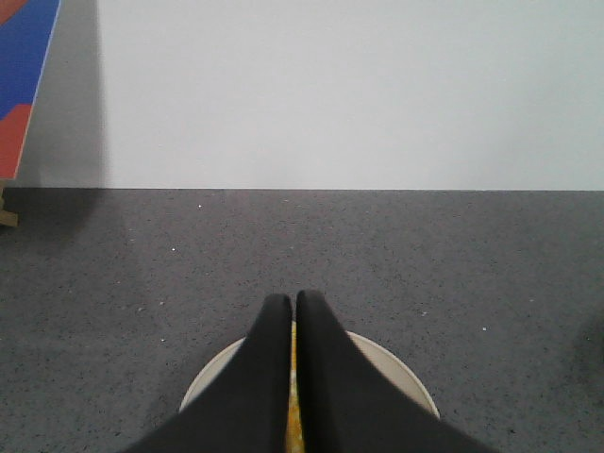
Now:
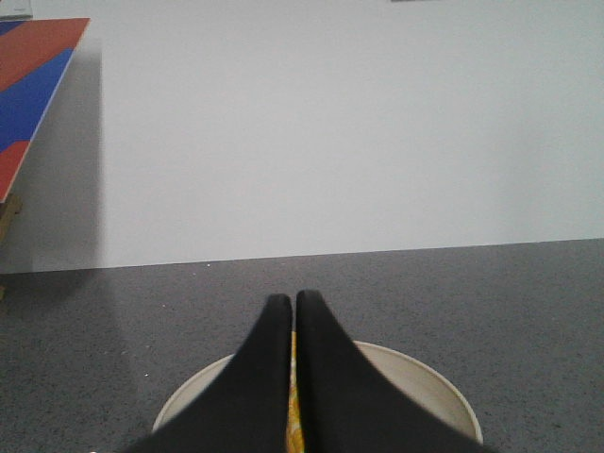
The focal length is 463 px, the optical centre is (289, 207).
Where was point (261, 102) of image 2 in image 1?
[273, 32]
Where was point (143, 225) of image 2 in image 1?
[148, 151]
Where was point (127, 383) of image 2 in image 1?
[147, 348]
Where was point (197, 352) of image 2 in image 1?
[207, 314]
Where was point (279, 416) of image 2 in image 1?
on the gripper
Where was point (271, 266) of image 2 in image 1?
[274, 203]
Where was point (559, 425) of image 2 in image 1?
[513, 430]
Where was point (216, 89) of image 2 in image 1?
[223, 14]
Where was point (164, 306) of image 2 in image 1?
[173, 250]
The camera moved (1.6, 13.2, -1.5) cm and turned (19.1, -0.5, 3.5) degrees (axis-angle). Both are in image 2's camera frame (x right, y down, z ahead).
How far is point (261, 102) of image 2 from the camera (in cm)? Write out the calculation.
In image 1: (273, 32)
Lens distortion: small
Without the rotation = (273, 32) rotated by (-19.1, 0.5, -3.5) degrees = (273, 195)
Parallax in y = 195 − 102 = 93 px
Pixels from centre = 195 − 207 = -12 px
Depth = (focal length × move down − pixels from centre × move ahead) / parallax = (463 × 13.2 − (-12) × (-1.5)) / 93 = (6111.6 − 18) / 93 = 6093.6 / 93 = 65.5 cm
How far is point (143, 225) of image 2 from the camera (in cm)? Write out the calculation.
In image 1: (148, 151)
Lens distortion: small
Without the rotation = (148, 151) rotated by (-19.1, 0.5, -3.5) degrees = (151, 316)
Parallax in y = 316 − 225 = 91 px
Pixels from centre = 316 − 207 = 109 px
Depth = (focal length × move down − pixels from centre × move ahead) / parallax = (463 × 13.2 − 109 × (-1.5)) / 91 = (6111.6 − (-163.5)) / 91 = 6275.1 / 91 = 69.0 cm
